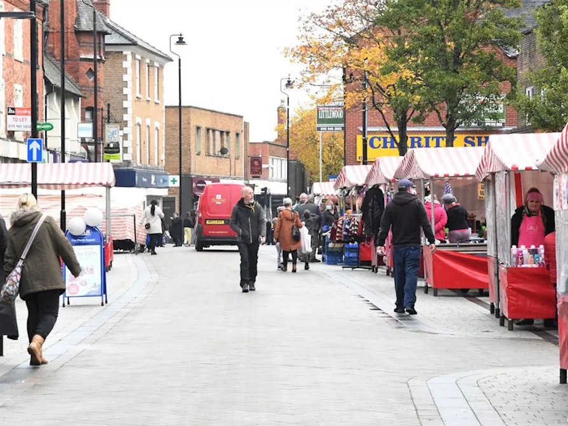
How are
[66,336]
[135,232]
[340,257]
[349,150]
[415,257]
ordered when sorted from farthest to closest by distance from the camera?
[349,150] > [135,232] > [340,257] > [415,257] > [66,336]

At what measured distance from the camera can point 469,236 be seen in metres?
25.5

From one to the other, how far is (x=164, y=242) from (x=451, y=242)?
37.3m

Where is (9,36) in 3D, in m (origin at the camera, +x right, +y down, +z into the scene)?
(-10.78, -6.93, 52.61)

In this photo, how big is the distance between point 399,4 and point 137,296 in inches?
851

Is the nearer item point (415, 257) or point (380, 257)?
point (415, 257)

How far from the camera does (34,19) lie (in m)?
27.1

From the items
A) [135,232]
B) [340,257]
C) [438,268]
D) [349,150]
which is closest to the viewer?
[438,268]

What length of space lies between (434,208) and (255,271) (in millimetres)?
3628

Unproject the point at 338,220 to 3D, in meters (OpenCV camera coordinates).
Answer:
(1.38, 0.18, 34.05)

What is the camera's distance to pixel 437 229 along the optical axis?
2532cm

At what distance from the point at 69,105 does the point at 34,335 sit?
179 feet

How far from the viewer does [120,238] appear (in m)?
44.1

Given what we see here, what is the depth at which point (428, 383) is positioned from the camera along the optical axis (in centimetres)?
1131

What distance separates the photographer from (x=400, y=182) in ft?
63.4

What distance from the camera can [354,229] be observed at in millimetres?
32179

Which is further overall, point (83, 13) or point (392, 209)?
point (83, 13)

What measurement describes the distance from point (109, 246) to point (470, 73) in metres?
15.4

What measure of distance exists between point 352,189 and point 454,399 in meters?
29.2

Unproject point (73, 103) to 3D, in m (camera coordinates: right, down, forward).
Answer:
(-10.57, -5.52, 67.37)

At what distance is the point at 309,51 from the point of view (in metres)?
49.3

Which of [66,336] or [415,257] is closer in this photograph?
[66,336]

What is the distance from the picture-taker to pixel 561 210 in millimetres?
11314
